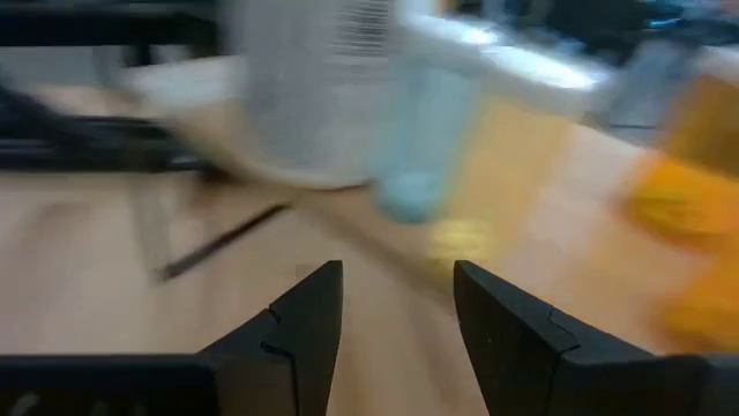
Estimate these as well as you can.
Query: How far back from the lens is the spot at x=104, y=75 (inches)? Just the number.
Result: 18.9
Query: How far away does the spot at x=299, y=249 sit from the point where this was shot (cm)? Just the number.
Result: 30.8
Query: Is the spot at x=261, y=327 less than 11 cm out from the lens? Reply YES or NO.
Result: YES
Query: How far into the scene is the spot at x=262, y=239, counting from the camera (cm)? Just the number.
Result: 30.9
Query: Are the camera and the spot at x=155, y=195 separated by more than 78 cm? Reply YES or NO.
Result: NO
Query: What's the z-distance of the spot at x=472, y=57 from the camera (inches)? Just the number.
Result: 4.0
